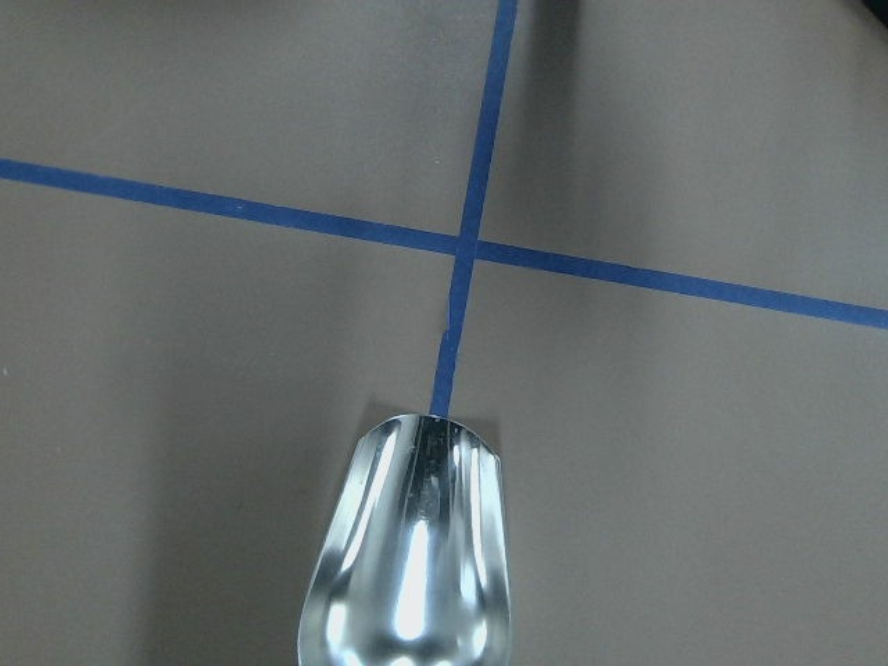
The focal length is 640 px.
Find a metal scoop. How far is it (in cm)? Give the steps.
Pixel: (408, 590)
Edges: (325, 540), (504, 540)
Span in pixels = 504 - 325 = 179 px
Physical span: about 8.8 cm
Depth = focal length * physical span / span in pixels = 640 * 8.8 / 179 = 31.5 cm
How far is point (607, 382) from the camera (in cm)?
33.8
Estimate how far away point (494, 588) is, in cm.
31.4
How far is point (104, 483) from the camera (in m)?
0.33
